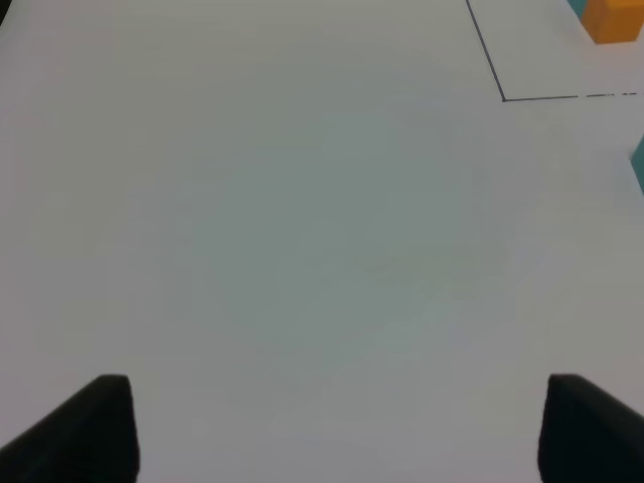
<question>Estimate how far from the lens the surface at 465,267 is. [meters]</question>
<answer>0.420 m</answer>
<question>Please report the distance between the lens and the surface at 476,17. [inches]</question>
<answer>25.1 in</answer>
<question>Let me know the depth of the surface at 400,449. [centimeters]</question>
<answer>33.8 cm</answer>
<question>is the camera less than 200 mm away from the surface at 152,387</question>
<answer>no</answer>
